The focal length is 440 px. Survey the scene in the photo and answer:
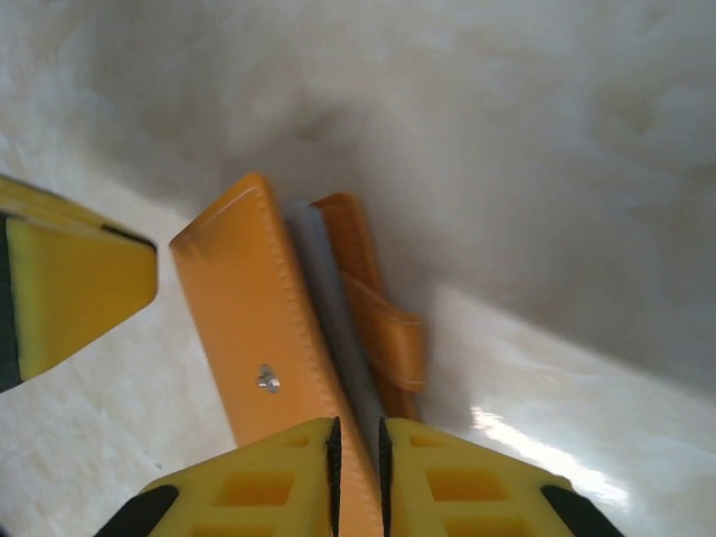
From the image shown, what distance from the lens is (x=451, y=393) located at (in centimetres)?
13.0

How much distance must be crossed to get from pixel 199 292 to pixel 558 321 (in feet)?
0.353

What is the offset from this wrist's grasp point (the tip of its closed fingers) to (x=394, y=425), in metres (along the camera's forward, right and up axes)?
(-0.009, 0.006, 0.006)

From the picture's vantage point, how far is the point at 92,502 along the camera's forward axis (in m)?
0.257

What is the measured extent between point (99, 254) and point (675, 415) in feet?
0.466

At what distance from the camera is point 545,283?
0.364 feet

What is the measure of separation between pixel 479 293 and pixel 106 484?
0.241 meters

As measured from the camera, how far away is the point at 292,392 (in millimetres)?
114

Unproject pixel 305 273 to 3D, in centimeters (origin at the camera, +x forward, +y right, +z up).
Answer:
(11.7, -1.4, 0.0)

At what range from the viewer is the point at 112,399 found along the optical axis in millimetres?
223

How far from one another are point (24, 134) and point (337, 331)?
0.207m

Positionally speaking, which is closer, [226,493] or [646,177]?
[226,493]

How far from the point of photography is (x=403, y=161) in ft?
0.405

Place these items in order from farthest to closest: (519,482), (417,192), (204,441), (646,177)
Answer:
(204,441)
(417,192)
(646,177)
(519,482)

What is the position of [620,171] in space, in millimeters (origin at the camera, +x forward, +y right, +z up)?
(99, 59, 23)

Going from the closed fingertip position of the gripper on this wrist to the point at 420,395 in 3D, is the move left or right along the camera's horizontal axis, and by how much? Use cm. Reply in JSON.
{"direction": "right", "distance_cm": 1.8}

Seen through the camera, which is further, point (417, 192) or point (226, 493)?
point (417, 192)

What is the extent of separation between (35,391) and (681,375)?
1.055 ft

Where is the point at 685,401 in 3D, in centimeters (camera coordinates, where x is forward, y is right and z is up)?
(10.1, 7.6, -3.0)

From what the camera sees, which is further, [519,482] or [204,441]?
[204,441]

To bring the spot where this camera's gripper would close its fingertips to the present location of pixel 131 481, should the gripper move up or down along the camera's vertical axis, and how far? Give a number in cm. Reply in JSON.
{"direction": "down", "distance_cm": 7.5}

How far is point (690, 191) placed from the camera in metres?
0.093

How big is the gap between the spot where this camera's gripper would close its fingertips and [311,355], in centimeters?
2.3

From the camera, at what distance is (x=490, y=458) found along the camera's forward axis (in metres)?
0.071

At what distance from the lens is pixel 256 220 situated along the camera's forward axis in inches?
4.31

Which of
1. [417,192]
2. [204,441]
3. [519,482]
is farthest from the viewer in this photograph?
[204,441]

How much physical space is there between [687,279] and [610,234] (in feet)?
0.060
